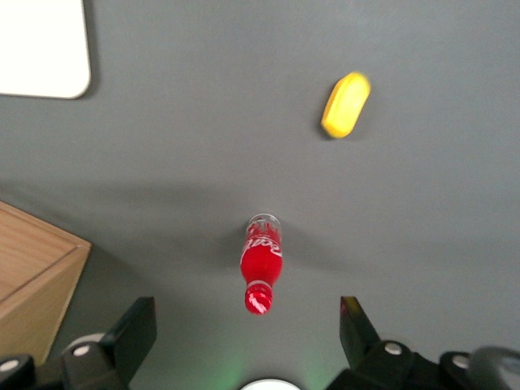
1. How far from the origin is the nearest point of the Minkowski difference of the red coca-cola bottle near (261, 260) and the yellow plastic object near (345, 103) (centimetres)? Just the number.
14
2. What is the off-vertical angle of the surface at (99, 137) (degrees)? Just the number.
90
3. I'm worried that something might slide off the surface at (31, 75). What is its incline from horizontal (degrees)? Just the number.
0
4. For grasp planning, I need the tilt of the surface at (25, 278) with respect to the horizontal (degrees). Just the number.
89
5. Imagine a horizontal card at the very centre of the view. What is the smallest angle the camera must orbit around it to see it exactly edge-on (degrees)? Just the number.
73
